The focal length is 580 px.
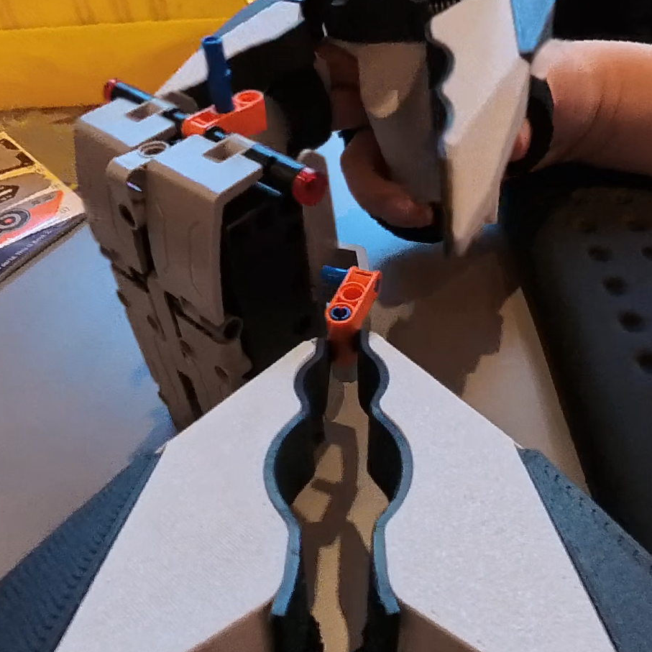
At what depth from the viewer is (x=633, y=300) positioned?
0.23m

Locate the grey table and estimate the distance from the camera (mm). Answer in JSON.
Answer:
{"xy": [16, 375], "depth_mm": 248}

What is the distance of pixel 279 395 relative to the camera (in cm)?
11.0

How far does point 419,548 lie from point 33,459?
188mm

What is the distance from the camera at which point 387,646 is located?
0.234ft

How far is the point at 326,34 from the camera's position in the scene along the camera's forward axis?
24.0 cm

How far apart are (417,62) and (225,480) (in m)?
0.19

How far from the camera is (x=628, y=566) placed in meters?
0.07

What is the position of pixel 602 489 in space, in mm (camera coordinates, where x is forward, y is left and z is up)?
(185, -93, -56)

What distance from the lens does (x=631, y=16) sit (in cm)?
100.4

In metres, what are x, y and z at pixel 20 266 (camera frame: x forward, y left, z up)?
(0.304, 0.153, 0.026)

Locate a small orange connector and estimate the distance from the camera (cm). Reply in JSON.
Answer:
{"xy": [351, 301], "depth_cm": 14.5}

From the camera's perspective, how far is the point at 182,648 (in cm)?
6.2

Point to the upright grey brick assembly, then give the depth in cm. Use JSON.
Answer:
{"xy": [181, 241], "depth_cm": 14.1}

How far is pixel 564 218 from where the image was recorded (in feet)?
0.90
